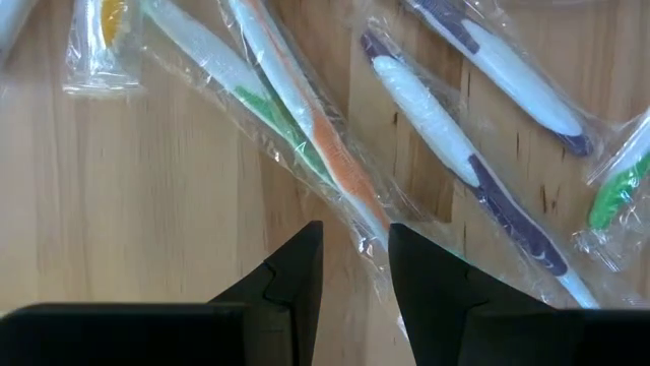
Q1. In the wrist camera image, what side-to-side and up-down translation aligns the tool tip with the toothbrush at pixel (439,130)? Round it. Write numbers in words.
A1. Right: three centimetres, up: three centimetres

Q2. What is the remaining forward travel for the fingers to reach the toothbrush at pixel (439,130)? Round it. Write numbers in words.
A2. Three centimetres

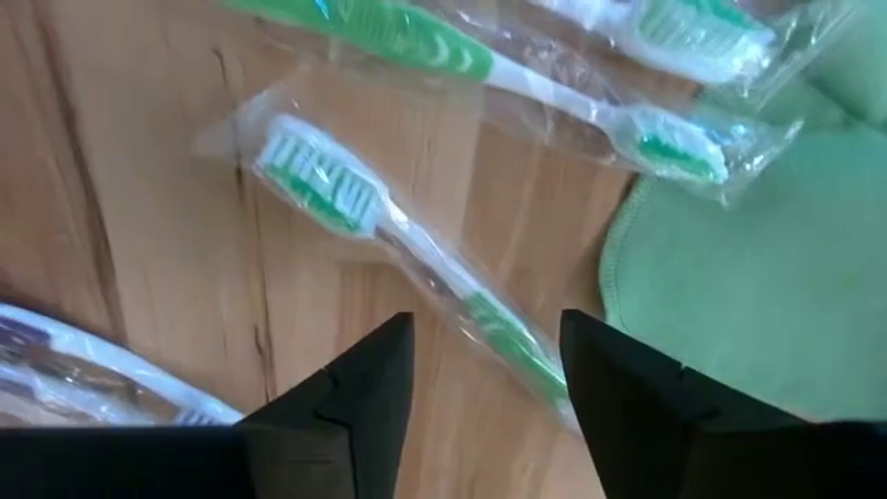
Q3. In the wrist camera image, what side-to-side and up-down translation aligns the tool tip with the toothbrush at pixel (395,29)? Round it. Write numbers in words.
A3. Left: two centimetres, up: seven centimetres

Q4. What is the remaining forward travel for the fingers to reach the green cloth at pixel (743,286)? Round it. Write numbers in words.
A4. Two centimetres

